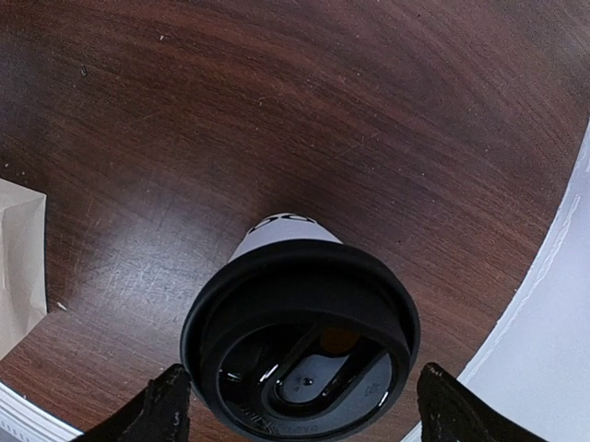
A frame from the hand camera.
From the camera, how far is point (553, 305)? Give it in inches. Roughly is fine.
approximately 9 inches
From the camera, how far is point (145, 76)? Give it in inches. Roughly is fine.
approximately 7 inches
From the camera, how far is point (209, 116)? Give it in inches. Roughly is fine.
approximately 7 inches
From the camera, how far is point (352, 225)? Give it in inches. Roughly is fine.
approximately 8 inches
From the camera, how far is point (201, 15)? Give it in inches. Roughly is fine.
approximately 6 inches
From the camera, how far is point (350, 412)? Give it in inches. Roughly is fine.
approximately 4 inches
